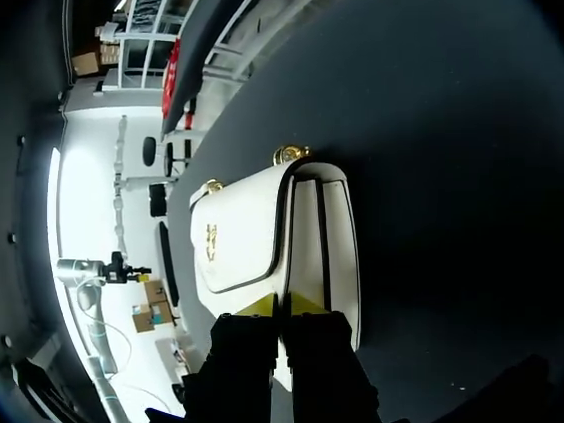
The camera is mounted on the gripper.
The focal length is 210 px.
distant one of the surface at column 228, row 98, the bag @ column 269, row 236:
The surface at column 228, row 98.
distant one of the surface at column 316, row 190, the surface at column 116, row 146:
The surface at column 116, row 146.
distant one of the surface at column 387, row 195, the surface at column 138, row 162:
The surface at column 138, row 162.
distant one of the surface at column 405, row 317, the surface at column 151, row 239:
The surface at column 151, row 239.
